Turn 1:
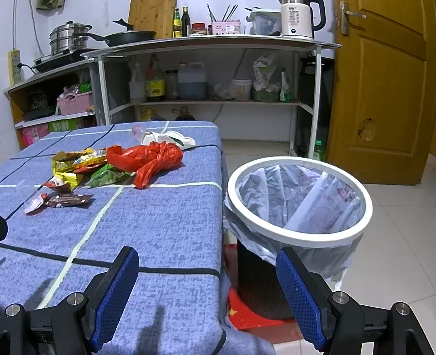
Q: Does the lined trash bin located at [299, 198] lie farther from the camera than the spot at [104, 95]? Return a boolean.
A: false
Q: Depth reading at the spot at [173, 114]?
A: 138.8 cm
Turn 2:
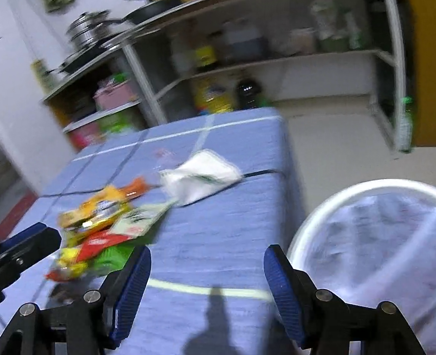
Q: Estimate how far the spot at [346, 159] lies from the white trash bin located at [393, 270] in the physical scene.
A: 72.7 cm
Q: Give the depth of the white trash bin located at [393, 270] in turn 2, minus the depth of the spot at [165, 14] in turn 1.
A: -88.2 cm
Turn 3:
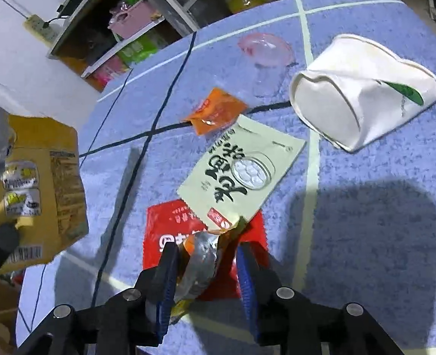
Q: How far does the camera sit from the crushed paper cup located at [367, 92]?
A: 9.0 cm
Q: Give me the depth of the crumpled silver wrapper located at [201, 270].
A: 11.2 cm
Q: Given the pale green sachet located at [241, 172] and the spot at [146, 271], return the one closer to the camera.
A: the spot at [146, 271]
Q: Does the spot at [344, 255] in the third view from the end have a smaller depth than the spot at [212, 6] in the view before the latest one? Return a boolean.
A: true
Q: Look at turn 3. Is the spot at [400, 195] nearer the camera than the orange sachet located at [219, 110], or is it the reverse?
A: the spot at [400, 195]
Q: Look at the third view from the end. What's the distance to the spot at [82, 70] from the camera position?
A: 97.2 cm
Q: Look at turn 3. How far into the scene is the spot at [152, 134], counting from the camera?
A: 24.4 cm
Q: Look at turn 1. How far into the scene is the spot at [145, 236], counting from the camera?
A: 23.3 cm
